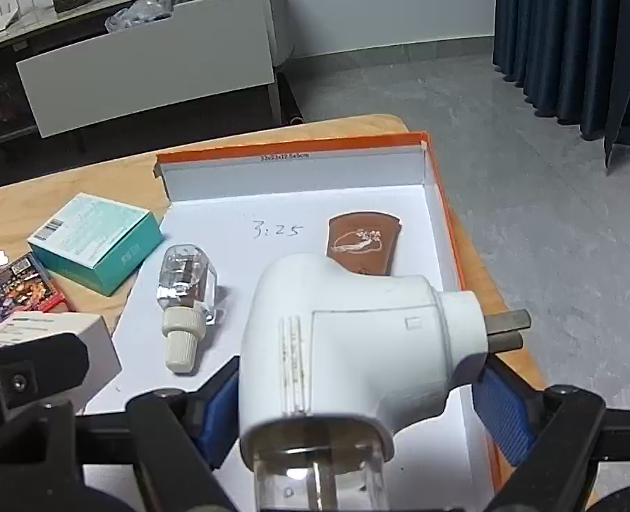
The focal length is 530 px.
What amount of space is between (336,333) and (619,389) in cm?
75.9

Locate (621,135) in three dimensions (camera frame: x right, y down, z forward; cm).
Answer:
(74.1, -29.4, 109.3)

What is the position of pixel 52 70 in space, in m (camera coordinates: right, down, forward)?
(-0.633, -0.429, 1.077)

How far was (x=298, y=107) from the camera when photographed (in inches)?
59.60

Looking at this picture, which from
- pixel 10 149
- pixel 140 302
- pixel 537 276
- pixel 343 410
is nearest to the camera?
pixel 343 410

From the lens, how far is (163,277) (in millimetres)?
322

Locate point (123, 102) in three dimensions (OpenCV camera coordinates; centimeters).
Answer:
(-46.9, -36.4, 116.8)

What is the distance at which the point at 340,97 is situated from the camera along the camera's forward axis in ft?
5.077

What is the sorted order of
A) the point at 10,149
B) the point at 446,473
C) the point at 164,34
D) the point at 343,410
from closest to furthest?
1. the point at 343,410
2. the point at 446,473
3. the point at 164,34
4. the point at 10,149

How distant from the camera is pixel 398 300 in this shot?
0.110 metres

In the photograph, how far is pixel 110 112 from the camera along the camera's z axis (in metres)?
1.176

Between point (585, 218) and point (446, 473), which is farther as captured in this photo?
point (585, 218)

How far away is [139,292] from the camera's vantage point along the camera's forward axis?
376mm

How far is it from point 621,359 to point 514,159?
61.9cm

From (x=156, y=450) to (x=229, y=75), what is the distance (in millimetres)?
1213

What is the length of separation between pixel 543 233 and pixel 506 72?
79.0 centimetres

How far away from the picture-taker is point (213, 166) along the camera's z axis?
437 mm

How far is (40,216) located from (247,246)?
24.9 cm

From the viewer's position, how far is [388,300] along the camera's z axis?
110 millimetres

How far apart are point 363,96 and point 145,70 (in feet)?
2.266

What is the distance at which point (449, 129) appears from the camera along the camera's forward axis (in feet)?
4.372

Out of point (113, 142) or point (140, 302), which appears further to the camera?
point (113, 142)

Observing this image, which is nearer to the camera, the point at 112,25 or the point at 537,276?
the point at 537,276
